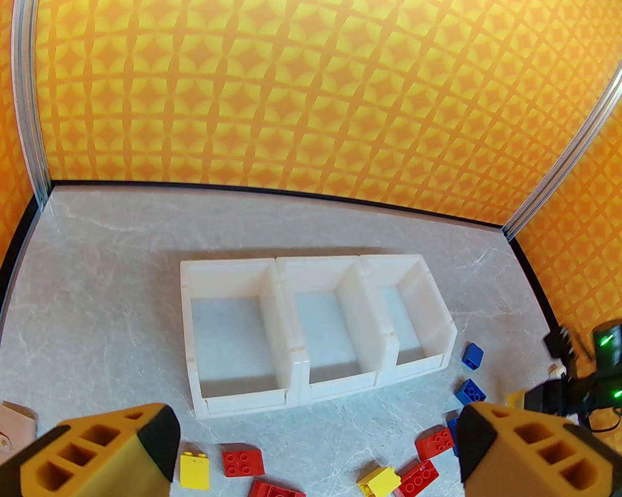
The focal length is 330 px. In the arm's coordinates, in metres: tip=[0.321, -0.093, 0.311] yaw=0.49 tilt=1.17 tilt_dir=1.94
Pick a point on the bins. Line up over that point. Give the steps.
Bins: pixel (284, 291)
Where the gripper would land: (225, 457)
Offset right in the image ≈ 0.052 m
Offset up in the image ≈ 0.195 m
Image right, in the arm's axes = (cos(yaw), sin(yaw)) = (cos(0.49), sin(0.49)) = (0.882, 0.471)
Image up, in the arm's axes = (-sin(yaw), cos(yaw)) = (-0.471, 0.882)
Move = offset right × image right + offset up × image up = 0.052 × (0.882, 0.471) + 0.195 × (-0.471, 0.882) = (-0.046, 0.196) m
Goal = tip + move = (0.321, -0.093) + (-0.046, 0.196) = (0.275, 0.103) m
Distance to move = √((-0.046)² + 0.196²) = 0.201 m
Lined up already (within 0.02 m)? 0.201 ≥ 0.02, so no
